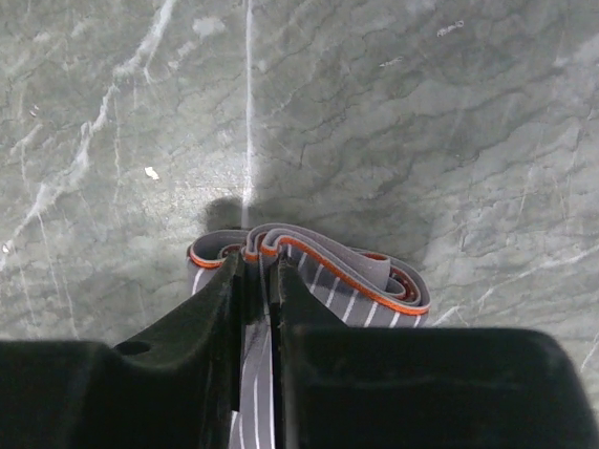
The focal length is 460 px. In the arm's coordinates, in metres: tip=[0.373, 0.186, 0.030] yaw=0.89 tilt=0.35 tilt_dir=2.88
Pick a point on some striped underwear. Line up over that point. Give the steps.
Striped underwear: at (369, 287)
Spot straight below the gripper: (270, 241)
Gap right in the image ~ 0.035 m
Gap up in the image ~ -0.010 m
Image right, in the arm's axes = (cos(yaw), sin(yaw)) = (cos(0.89), sin(0.89)) = (0.629, 0.777)
Image up, in the arm's axes = (-sin(yaw), cos(yaw)) = (-0.777, 0.629)
Move = gap right * image right + gap up * image up = 0.035 * (0.629, 0.777) + (-0.010) * (-0.777, 0.629) = (0.030, 0.021) m
Target = tip + move = (0.373, 0.186) + (0.030, 0.021) = (0.403, 0.207) m
Distance to move = sqrt(0.030**2 + 0.021**2) = 0.037 m
Lined up already (within 0.02 m)? 0.037 >= 0.02, so no
